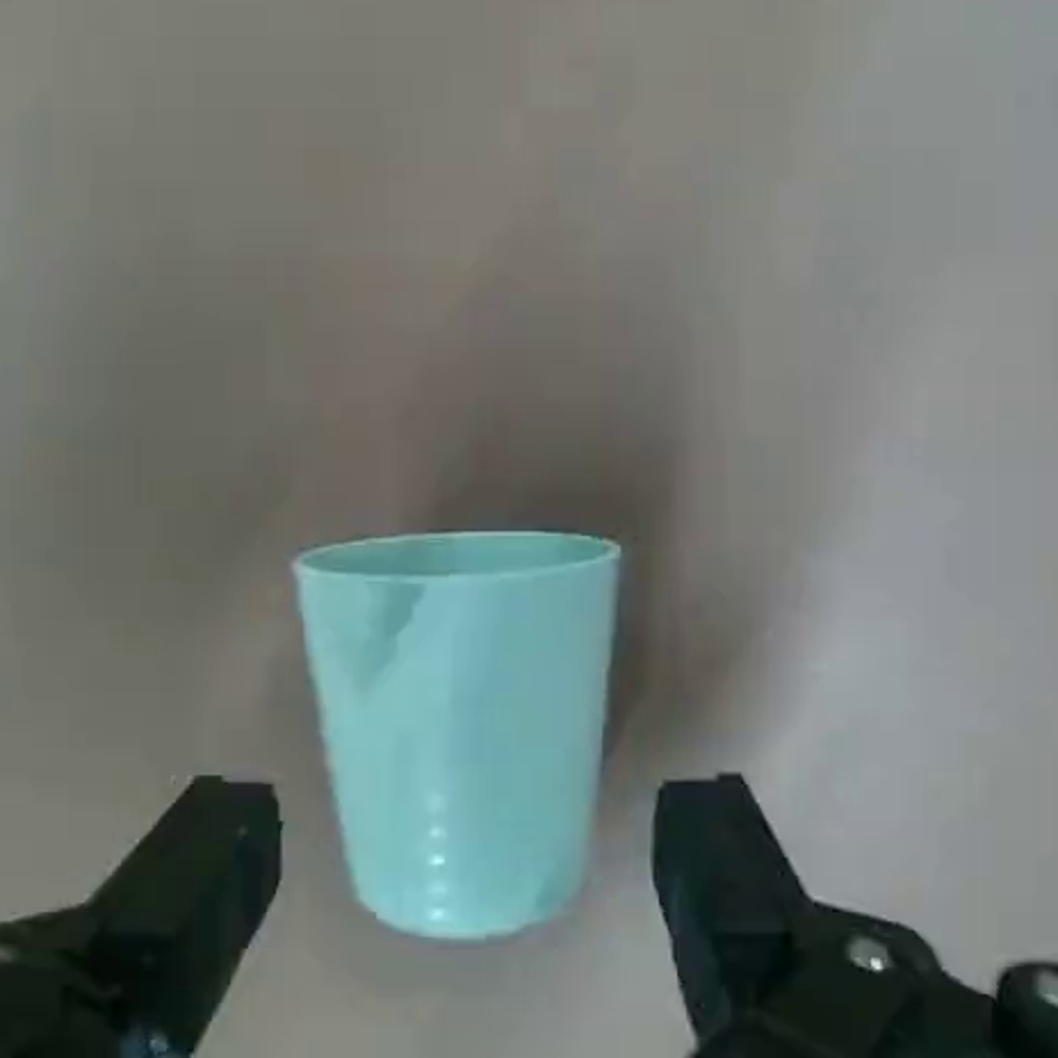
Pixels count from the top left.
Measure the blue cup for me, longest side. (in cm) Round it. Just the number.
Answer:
9
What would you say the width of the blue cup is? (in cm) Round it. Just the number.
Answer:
6
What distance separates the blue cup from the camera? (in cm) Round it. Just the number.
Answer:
18
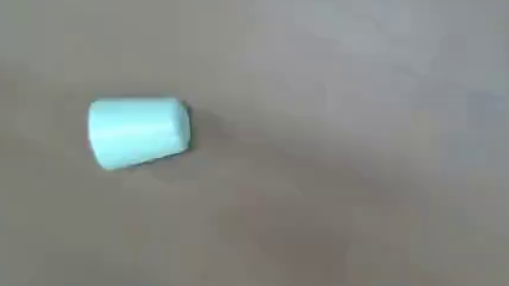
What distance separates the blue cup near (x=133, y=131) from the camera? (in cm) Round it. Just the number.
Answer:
46
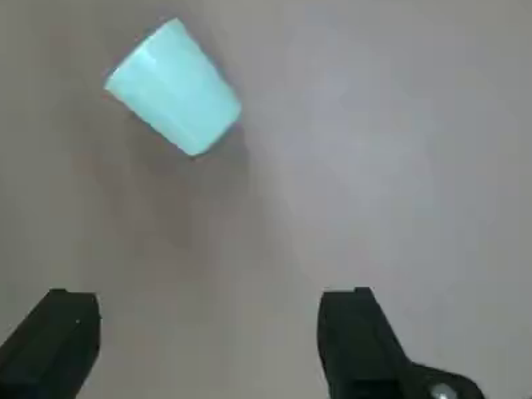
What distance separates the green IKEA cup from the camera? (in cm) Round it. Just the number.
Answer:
36
